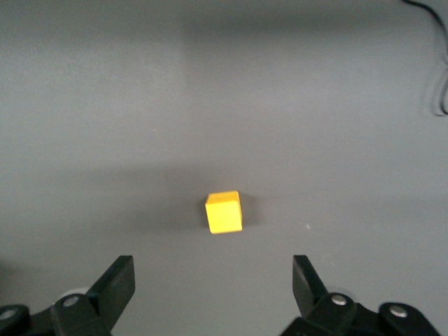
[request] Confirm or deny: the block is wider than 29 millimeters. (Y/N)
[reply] Y
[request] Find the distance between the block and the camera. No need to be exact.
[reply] I'd say 419 millimeters.
